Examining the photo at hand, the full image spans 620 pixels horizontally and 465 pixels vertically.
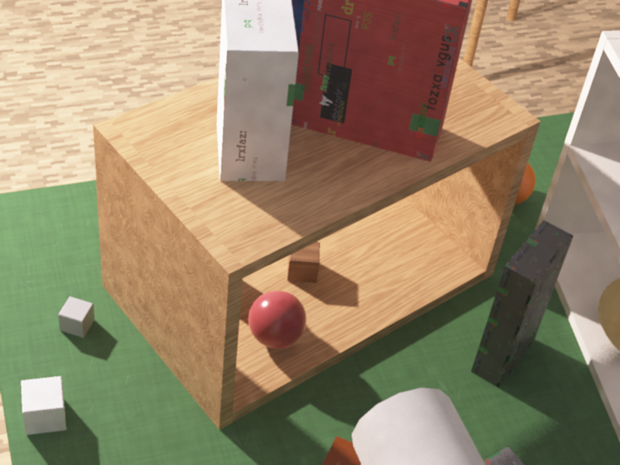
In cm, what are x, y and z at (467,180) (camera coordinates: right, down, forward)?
(19.3, -6.4, 137.2)

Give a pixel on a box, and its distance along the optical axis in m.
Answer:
[256,89], 1.056 m

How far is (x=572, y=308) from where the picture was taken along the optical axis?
4.563ft

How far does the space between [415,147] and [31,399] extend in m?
0.486

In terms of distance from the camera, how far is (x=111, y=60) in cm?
304.4

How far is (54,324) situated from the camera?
1315mm

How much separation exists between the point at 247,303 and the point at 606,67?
50.0 cm

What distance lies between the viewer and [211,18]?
3223 mm

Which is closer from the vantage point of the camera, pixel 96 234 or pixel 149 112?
pixel 149 112

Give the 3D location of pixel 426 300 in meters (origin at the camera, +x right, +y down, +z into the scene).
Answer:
(0.143, 0.083, 1.373)

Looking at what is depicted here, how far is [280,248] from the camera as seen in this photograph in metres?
1.080

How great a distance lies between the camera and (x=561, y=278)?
1.424 m

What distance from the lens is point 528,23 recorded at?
3.354 meters

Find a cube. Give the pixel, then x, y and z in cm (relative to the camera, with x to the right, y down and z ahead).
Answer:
(304,264), at (-0.6, 3.9, 135.1)

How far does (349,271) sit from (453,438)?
28.48 inches

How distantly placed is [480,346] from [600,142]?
0.300m

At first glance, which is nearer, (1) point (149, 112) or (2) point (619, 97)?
(1) point (149, 112)

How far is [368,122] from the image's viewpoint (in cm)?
117.5

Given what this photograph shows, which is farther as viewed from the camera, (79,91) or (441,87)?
(79,91)
